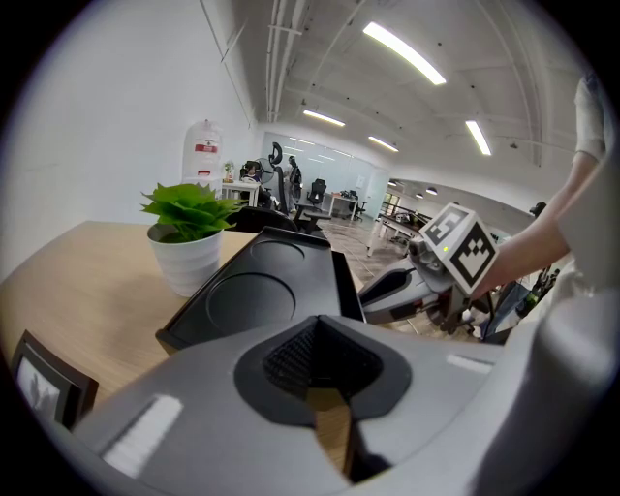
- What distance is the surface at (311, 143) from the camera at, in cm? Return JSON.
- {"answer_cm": 397.2}
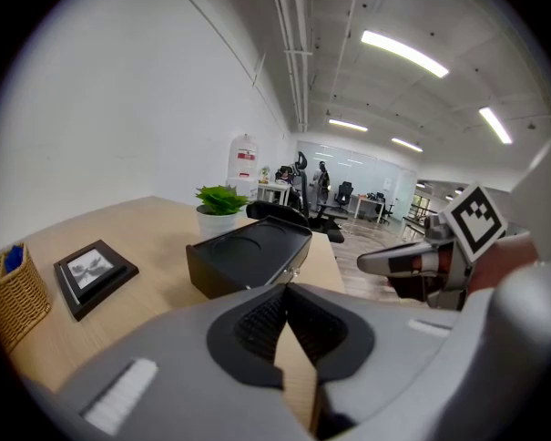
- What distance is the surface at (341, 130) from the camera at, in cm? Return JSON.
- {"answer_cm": 381.5}
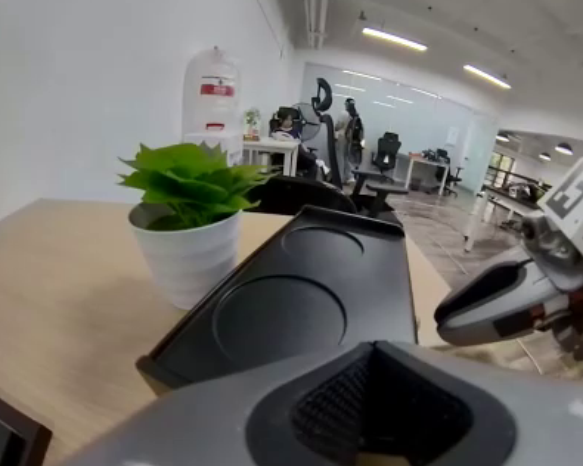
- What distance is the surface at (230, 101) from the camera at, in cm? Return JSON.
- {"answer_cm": 125.2}
